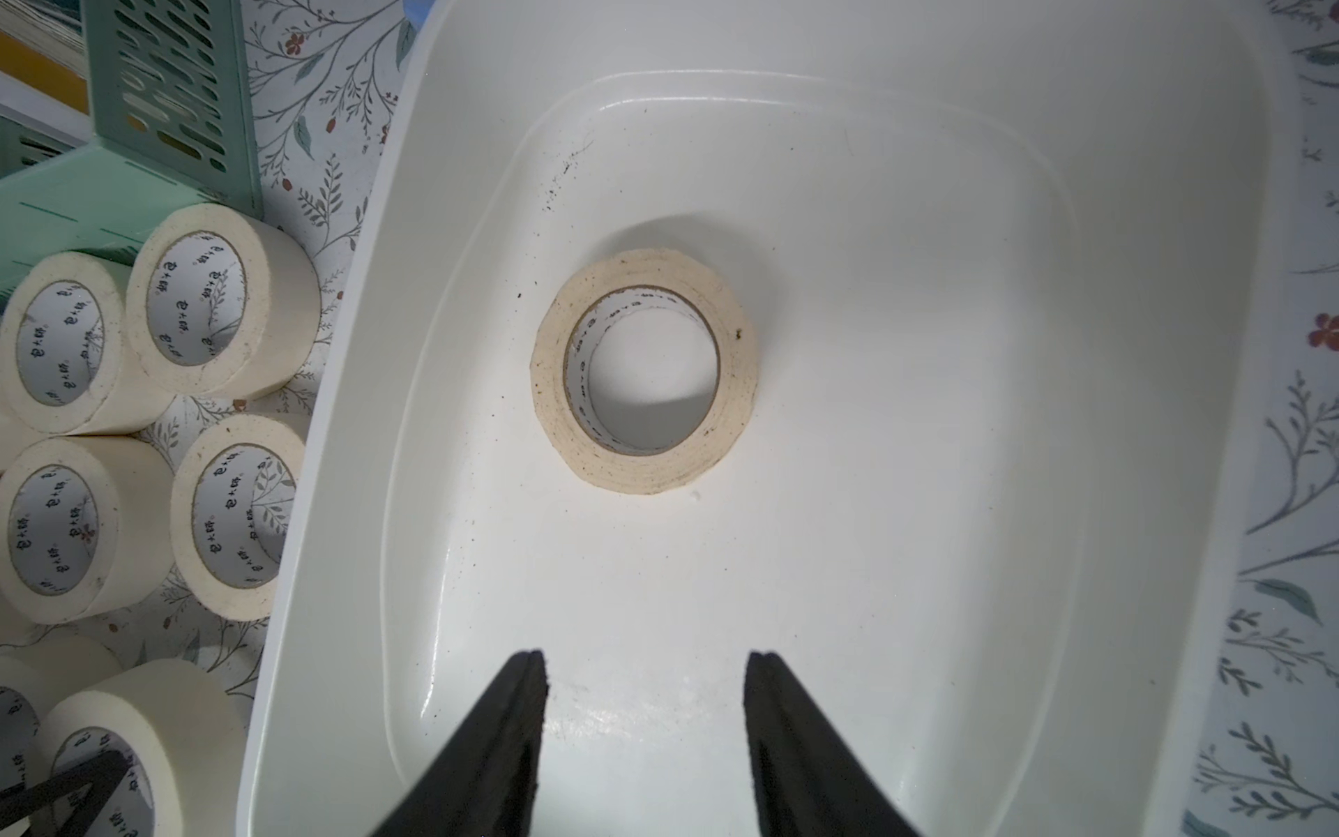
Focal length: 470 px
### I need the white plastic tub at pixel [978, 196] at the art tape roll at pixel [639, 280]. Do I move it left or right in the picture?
left

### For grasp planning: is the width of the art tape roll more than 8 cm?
yes

